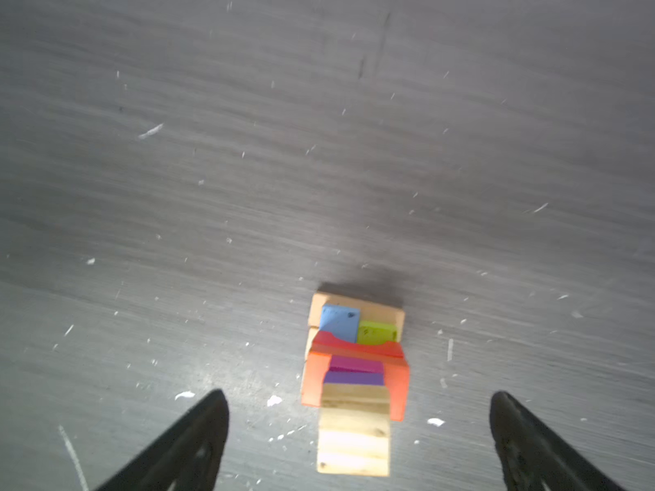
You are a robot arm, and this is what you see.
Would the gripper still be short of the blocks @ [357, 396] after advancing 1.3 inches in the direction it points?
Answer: no
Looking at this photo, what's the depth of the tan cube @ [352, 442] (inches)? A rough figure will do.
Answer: 4
